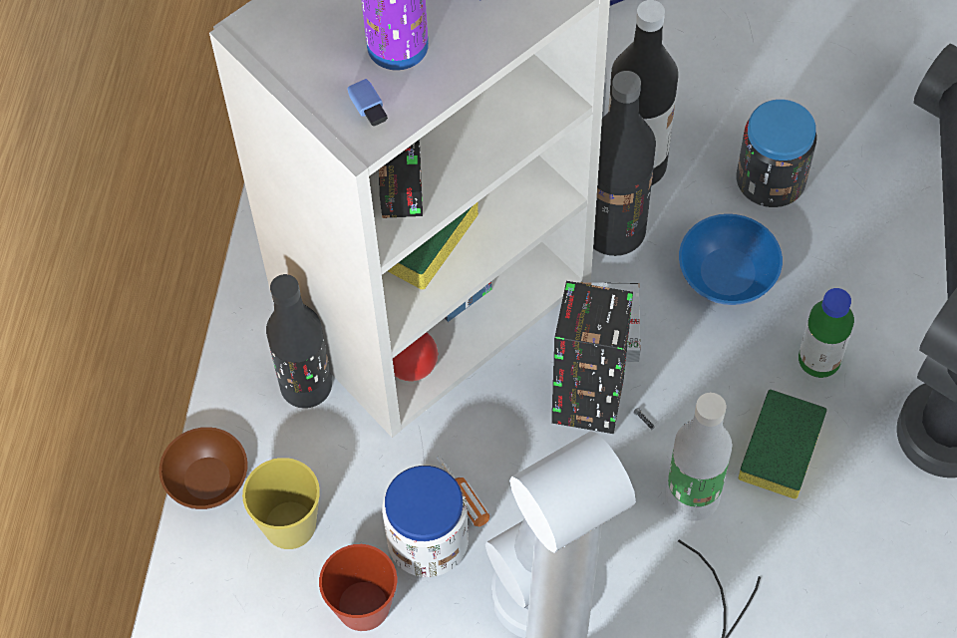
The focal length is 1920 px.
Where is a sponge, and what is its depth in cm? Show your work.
Pixel: (782, 444)
Edge pixels: (767, 488), (797, 399)
Apparent size = √((797 − 767)² + (488 − 399)²) = 94 px
Real size ≈ 11.0 cm
Distance = focal length × real size ÷ apparent size = 1920 × 11.0 ÷ 94 = 224.7 cm
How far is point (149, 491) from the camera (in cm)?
265.3
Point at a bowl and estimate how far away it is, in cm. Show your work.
Pixel: (203, 468)
Edge pixels: (172, 498), (234, 436)
Apparent size = √((234 − 172)² + (498 − 436)²) = 88 px
Real size ≈ 9.6 cm
Distance = focal length × real size ÷ apparent size = 1920 × 9.6 ÷ 88 = 209.5 cm
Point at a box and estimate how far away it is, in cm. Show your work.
Pixel: (590, 356)
Edge pixels: (554, 352), (625, 361)
Apparent size = √((625 − 554)² + (361 − 352)²) = 72 px
Real size ≈ 7.5 cm
Distance = focal length × real size ÷ apparent size = 1920 × 7.5 ÷ 72 = 200.0 cm
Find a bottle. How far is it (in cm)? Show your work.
Pixel: (623, 170)
Edge pixels: (599, 162), (653, 165)
Apparent size = √((653 − 599)² + (165 − 162)²) = 54 px
Real size ≈ 6.2 cm
Distance = focal length × real size ÷ apparent size = 1920 × 6.2 ÷ 54 = 220.4 cm
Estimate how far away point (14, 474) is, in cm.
206.4
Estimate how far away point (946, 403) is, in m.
2.045
